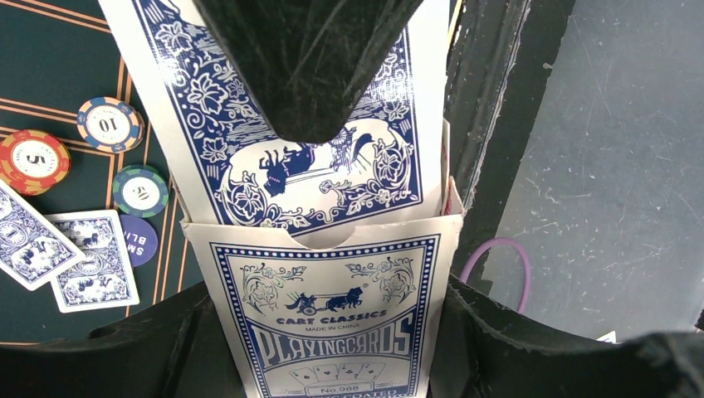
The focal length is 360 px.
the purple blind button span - 4 centimetres
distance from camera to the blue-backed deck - 9 centimetres
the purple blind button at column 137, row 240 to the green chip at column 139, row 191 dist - 5 centimetres
